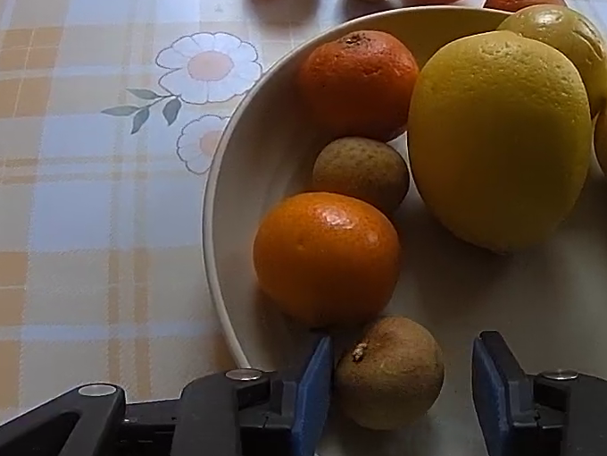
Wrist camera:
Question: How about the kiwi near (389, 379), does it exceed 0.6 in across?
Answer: yes

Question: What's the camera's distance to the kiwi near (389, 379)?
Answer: It's about 15.2 cm away.

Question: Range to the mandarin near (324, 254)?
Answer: About 16.1 cm from the camera.

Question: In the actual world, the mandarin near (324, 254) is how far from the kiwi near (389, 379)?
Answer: My estimate is 3.4 cm.

